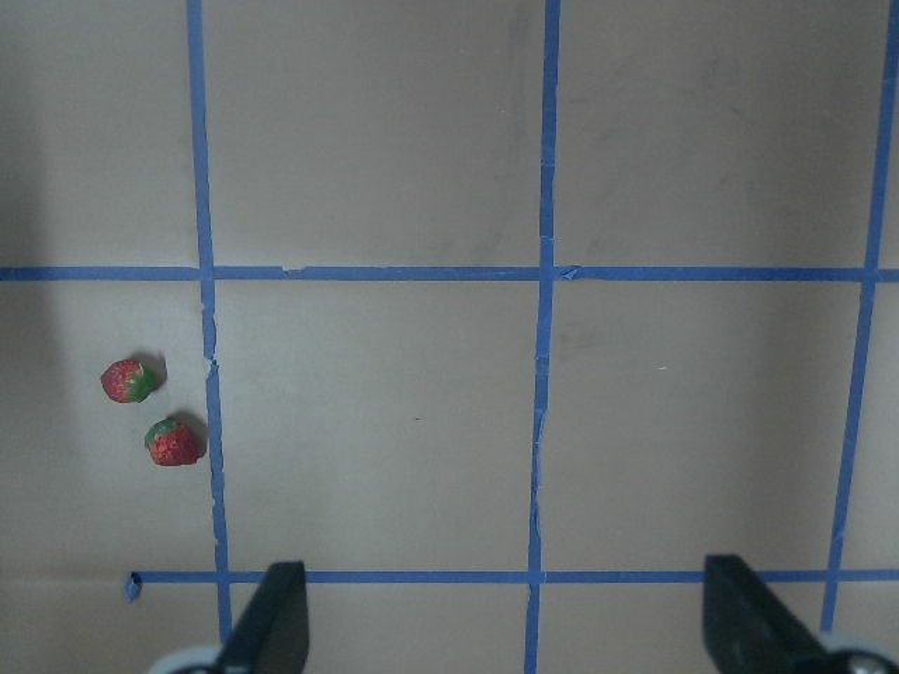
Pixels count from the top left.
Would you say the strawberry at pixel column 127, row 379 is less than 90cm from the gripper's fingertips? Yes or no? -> yes
